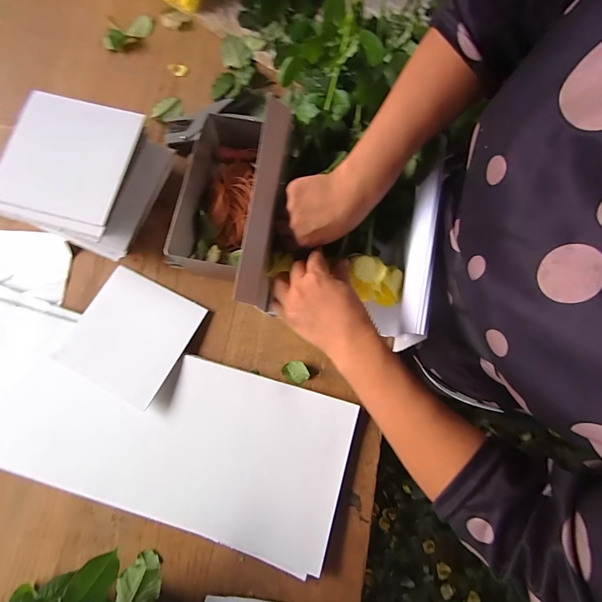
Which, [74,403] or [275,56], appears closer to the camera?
[74,403]

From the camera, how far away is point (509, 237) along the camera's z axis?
8.71 inches

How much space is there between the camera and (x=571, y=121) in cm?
18.9

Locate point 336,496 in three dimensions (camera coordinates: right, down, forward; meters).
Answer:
(0.045, 0.253, 0.432)

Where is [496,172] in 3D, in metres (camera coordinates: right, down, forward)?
(0.132, -0.087, 0.226)

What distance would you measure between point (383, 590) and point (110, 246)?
4.326ft

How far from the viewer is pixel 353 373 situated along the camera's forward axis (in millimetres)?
284

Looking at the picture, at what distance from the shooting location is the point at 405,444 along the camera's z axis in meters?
0.267

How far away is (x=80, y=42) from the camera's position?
0.593 metres

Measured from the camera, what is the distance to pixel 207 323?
48.4 cm

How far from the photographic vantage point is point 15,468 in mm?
429

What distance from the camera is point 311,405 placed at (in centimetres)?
45.0

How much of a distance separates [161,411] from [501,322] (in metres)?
0.416

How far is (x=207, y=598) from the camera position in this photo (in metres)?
0.409

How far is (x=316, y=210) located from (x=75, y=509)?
1.641 feet

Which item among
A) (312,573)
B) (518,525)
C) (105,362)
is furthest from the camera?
(105,362)

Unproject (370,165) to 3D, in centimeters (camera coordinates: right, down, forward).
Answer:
(6.3, -12.2, 30.3)

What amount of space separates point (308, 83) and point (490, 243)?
34.0 centimetres

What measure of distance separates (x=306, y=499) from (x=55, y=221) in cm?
47.2

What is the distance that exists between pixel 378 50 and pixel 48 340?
1.846 ft

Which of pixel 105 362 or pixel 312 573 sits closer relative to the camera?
pixel 312 573

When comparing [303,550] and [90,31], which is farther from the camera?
[90,31]

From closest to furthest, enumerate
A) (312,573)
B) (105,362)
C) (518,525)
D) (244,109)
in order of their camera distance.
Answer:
1. (518,525)
2. (312,573)
3. (105,362)
4. (244,109)
